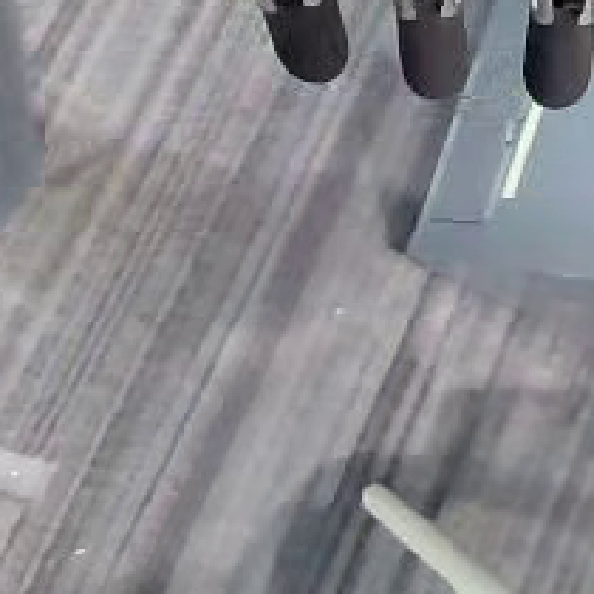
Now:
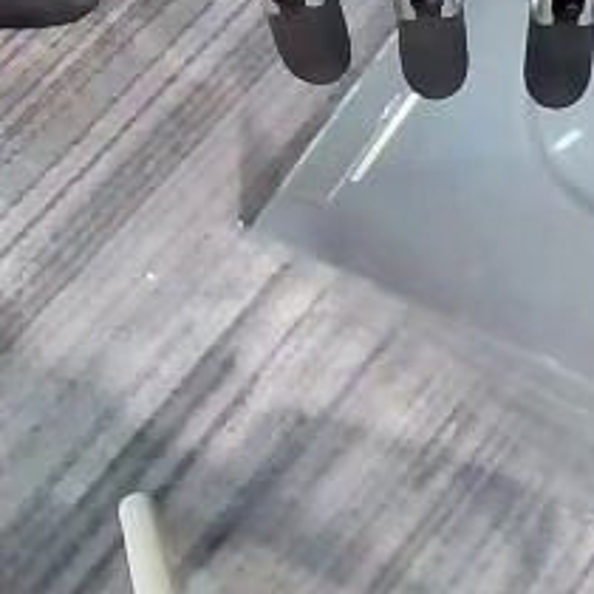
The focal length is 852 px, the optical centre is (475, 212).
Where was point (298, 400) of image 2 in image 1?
[466, 379]
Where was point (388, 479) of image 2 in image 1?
[548, 424]
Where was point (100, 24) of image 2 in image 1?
[254, 124]
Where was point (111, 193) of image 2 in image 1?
[297, 256]
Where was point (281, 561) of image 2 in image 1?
[484, 509]
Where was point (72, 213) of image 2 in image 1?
[273, 279]
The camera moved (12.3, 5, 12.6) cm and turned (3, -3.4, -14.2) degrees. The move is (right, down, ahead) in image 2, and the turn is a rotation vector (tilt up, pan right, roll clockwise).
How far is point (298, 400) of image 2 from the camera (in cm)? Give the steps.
In image 1: (466, 379)
Lens distortion: small
Without the rotation = (466, 379) rotated by (-3, 3.4, 14.2) degrees = (470, 424)
Disparity in x = 470 - 298 = 172 px
Pixels from centre = 470 - 475 = -5 px
Depth = (focal length * move right - pixels from centre * move ahead) / disparity = (852 * 12.3 - (-5) * 12.6) / 172 = (10479.6 - (-63)) / 172 = 10542.6 / 172 = 61.3 cm
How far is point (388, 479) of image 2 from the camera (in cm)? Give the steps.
In image 1: (548, 424)
Lens distortion: small
Without the rotation = (548, 424) rotated by (-3, 3.4, 14.2) degrees = (539, 491)
Disparity in x = 539 - 388 = 151 px
Pixels from centre = 539 - 475 = 64 px
Depth = (focal length * move right - pixels from centre * move ahead) / disparity = (852 * 12.3 - 64 * 12.6) / 151 = (10479.6 - 806.4) / 151 = 9673.2 / 151 = 64.1 cm
